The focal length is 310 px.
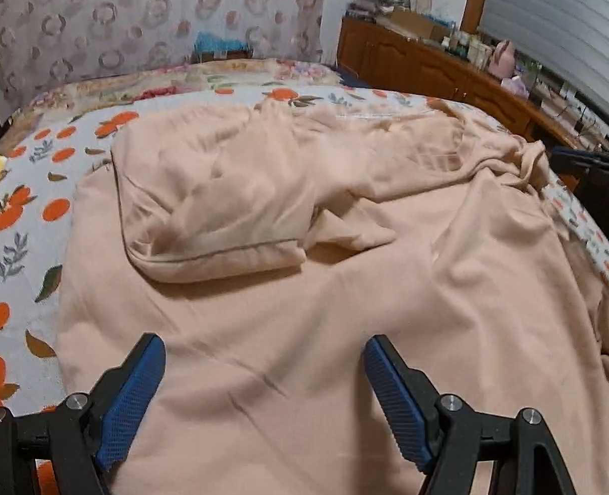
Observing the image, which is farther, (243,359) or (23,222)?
(23,222)

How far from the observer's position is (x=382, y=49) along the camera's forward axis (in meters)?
1.619

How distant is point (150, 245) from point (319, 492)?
4.95 inches

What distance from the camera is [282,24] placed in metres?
1.656

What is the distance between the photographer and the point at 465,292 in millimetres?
161

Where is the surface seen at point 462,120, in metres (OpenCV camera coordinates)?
(0.182, -0.143, 0.298)

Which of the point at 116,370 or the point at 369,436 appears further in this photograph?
the point at 369,436

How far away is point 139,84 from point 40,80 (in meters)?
1.070

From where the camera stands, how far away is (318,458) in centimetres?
9.4

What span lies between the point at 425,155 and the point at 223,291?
191 mm

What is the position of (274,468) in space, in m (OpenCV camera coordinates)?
(-0.008, 0.077, 0.088)

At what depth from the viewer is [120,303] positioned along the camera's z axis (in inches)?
4.61

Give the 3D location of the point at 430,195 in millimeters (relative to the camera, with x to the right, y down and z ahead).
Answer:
(93, -38, 213)

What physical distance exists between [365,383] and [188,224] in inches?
3.91

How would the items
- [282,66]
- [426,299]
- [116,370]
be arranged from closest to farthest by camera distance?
[116,370] < [426,299] < [282,66]

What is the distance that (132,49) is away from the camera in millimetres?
1362

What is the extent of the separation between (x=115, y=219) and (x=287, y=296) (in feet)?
0.316

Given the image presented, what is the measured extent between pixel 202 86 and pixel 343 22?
1.537m

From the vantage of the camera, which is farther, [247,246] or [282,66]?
[282,66]

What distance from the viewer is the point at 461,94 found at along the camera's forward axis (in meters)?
1.268

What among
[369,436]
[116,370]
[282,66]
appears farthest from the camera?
[282,66]

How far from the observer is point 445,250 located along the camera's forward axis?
173 millimetres

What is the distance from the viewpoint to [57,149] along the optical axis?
19.0cm
